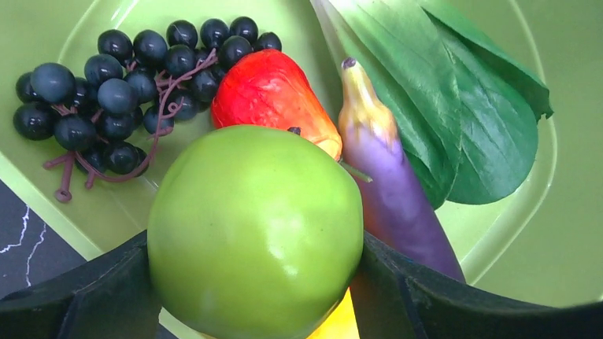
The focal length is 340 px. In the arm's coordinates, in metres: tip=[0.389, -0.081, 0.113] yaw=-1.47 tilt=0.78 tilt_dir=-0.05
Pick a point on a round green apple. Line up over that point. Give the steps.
Round green apple: at (256, 223)
Where the gripper would land: (257, 232)
Error right in the picture ~ -0.009 m
Error up in the picture ~ 0.015 m
Picture right, in the arm's axes = (cos(yaw), sin(yaw)) = (cos(-1.47), sin(-1.47)) = (0.101, -0.995)
Picture up, in the arm's axes = (-sin(yaw), cos(yaw)) = (0.995, 0.101)
Move = error right * picture right + error up * picture up = -0.009 * (0.101, -0.995) + 0.015 * (0.995, 0.101) = (0.014, 0.010) m
Target = tip + move = (0.389, -0.081) + (0.014, 0.010) = (0.403, -0.071) m
Length of the move = sqrt(0.014**2 + 0.010**2) = 0.017 m
Lined up to begin with (within 0.02 m)? 0.017 < 0.02, so yes
